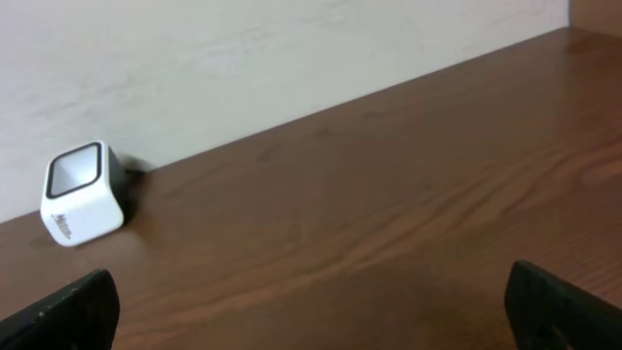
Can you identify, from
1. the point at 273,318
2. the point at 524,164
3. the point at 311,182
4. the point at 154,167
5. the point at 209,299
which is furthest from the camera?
the point at 154,167

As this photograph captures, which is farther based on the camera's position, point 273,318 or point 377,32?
point 377,32

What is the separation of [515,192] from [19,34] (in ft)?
2.005

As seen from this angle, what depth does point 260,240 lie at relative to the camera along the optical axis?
0.387 meters

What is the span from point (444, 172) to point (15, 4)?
556 millimetres

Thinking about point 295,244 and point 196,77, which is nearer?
point 295,244

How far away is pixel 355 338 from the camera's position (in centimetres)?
27.1

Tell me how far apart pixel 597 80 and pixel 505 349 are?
38.0 cm

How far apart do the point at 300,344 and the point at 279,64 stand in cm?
40.1

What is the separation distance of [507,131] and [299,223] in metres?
0.248

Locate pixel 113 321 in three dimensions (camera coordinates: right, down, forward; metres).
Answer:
(-0.047, 0.035, 0.091)

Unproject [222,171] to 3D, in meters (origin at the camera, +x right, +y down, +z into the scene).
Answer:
(-0.124, -0.005, 0.534)

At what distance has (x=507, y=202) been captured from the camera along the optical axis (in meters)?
0.334

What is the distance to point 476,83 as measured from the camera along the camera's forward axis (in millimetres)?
537

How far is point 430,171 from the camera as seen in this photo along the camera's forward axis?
40.1 cm

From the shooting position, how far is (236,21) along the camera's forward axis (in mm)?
520

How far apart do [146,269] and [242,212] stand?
11.5 cm

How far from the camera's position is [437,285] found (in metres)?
0.286

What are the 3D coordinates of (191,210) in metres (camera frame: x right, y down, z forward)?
(-0.148, 0.044, 0.472)

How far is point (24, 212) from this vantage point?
0.603 metres

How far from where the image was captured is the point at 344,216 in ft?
1.249

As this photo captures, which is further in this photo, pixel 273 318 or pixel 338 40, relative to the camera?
pixel 338 40

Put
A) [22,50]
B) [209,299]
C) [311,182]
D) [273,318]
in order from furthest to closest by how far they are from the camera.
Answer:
[22,50] → [311,182] → [209,299] → [273,318]
